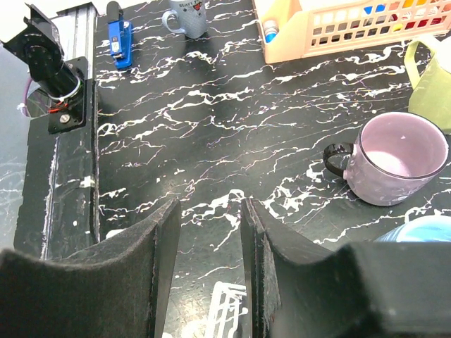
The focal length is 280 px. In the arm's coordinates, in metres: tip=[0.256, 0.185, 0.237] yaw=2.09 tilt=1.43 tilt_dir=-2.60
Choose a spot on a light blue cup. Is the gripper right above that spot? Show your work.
Light blue cup: pixel (426, 228)
Where the gripper would land: (243, 278)
Error right in the picture ≈ 0.182 m
Error up in the picture ≈ 0.023 m
Picture right, in the arm's axes = (cos(yaw), sin(yaw)) = (cos(2.09), sin(2.09)) = (-0.496, 0.868)
Picture up, in the arm's axes = (-sin(yaw), cos(yaw)) = (-0.868, -0.496)
Move = error right × picture right + error up × picture up = 0.182 × (-0.496, 0.868) + 0.023 × (-0.868, -0.496) = (-0.110, 0.147) m
Target = tip + move = (0.256, 0.185) + (-0.110, 0.147) = (0.146, 0.332) m
Distance to move = √((-0.110)² + 0.147²) = 0.184 m
Lined up (within 0.02 m)? 0.184 ≥ 0.02, so no
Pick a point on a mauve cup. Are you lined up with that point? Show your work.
Mauve cup: pixel (398, 153)
Where the gripper would land: (243, 278)
Error right in the picture ≈ 0.206 m
Error up in the picture ≈ 0.133 m
Picture right, in the arm's axes = (cos(yaw), sin(yaw)) = (cos(2.09), sin(2.09)) = (-0.496, 0.868)
Picture up, in the arm's axes = (-sin(yaw), cos(yaw)) = (-0.868, -0.496)
Move = error right × picture right + error up × picture up = 0.206 × (-0.496, 0.868) + 0.133 × (-0.868, -0.496) = (-0.218, 0.113) m
Target = tip + move = (0.256, 0.185) + (-0.218, 0.113) = (0.038, 0.298) m
Distance to move = √((-0.218)² + 0.113²) = 0.246 m
Lined up (within 0.02 m)? 0.246 ≥ 0.02, so no
